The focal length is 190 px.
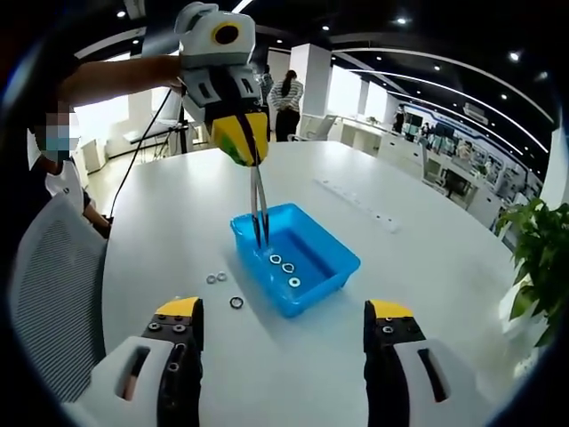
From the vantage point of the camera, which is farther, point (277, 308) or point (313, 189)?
point (313, 189)

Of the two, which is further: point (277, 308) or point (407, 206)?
point (407, 206)

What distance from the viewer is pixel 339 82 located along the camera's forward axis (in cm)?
397.2

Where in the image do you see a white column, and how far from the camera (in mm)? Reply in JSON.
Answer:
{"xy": [313, 80], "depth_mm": 3409}

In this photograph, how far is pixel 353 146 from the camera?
3.11 m

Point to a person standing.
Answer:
(286,97)

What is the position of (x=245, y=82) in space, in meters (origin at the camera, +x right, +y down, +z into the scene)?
(-0.041, -0.139, 0.154)

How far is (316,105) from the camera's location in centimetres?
382.2

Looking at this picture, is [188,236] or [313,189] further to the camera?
[313,189]

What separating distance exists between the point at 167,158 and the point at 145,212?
415mm

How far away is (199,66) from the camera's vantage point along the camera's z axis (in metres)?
0.13

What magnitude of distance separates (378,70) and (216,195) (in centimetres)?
605.8

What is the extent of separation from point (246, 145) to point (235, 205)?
279 mm

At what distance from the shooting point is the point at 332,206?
1.465 ft

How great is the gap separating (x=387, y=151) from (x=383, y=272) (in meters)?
2.52

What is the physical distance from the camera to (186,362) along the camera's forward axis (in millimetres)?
69

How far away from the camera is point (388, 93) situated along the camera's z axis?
458.7 cm

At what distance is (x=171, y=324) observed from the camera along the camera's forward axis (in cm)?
9.5

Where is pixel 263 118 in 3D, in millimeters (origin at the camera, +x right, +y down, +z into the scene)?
(-20, -88, 151)
